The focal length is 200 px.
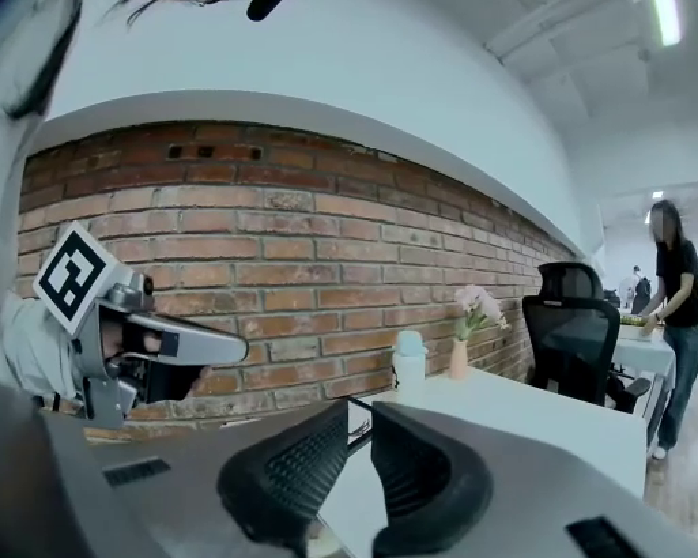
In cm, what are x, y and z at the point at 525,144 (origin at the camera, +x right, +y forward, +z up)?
(91.5, 77.4, 73.3)

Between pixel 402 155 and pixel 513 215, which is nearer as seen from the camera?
pixel 402 155

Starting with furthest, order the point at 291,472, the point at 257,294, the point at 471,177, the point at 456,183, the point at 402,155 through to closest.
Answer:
the point at 456,183 > the point at 471,177 > the point at 402,155 > the point at 257,294 > the point at 291,472

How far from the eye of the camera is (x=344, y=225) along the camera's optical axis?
0.510 m

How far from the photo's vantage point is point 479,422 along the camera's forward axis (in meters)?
0.327

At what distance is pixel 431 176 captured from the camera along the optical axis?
25.11 inches

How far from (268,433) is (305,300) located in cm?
40.3

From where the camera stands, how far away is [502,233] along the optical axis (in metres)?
0.810

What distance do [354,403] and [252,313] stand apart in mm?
320

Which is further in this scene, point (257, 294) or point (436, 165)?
point (436, 165)

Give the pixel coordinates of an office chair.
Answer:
[577, 325]

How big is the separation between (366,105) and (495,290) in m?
0.826

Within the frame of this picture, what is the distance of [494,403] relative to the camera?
1.257 ft

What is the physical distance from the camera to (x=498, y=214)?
805 millimetres

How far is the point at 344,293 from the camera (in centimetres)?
49.9

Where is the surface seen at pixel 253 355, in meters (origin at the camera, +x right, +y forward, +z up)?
(-0.209, 0.408, -0.165)

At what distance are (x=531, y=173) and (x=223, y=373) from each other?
1.428 metres

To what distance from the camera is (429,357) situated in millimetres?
597
